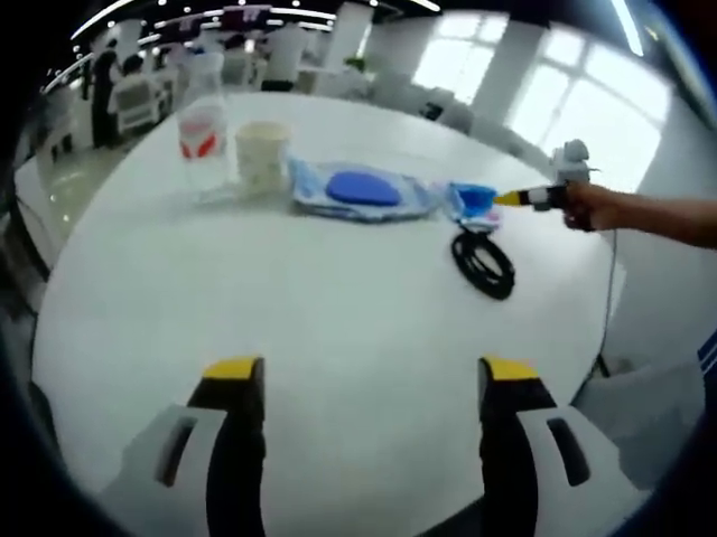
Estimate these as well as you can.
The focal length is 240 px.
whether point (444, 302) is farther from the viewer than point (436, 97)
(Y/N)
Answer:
N
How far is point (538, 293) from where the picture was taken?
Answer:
30.6 centimeters
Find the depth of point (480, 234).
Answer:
32.6 centimeters
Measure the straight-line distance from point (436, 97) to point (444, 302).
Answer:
294.7 centimeters
